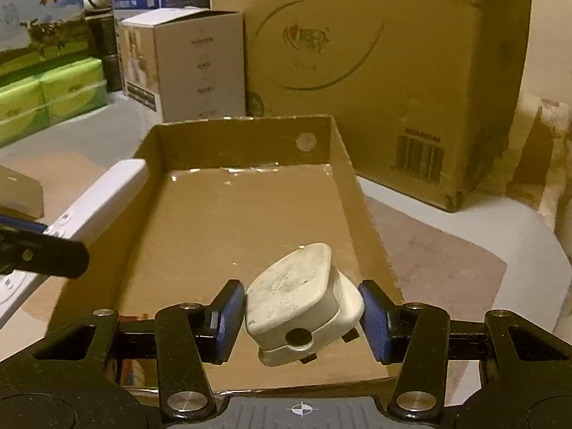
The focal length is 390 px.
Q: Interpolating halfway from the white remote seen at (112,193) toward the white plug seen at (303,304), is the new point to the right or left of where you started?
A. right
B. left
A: A
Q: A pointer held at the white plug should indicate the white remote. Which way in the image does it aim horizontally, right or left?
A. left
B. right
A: A
